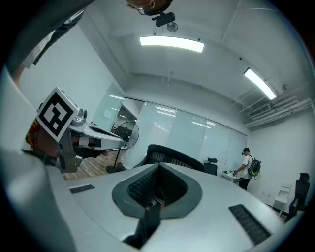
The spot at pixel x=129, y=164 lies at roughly 213.3 cm from the camera.
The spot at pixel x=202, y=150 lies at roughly 204.1 cm from the camera.
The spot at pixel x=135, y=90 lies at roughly 249.7 cm from the camera.
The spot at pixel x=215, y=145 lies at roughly 200.3 cm from the camera.
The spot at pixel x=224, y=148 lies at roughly 193.9 cm from the camera.
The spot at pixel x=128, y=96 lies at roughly 249.5 cm from the camera.
